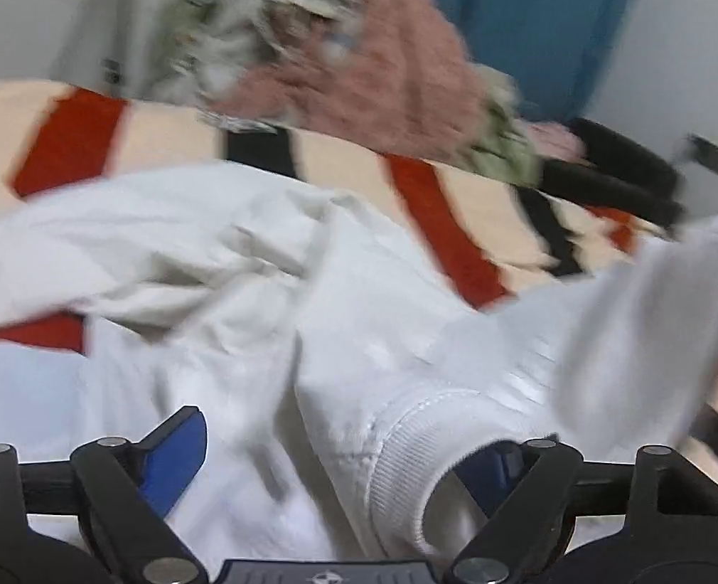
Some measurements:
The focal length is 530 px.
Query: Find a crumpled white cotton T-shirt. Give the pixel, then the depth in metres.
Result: x=195, y=286, 0.32 m
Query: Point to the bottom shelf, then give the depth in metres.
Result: not in view
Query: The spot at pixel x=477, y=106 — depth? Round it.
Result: 1.32 m
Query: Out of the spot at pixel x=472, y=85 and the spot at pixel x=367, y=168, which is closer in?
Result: the spot at pixel x=367, y=168
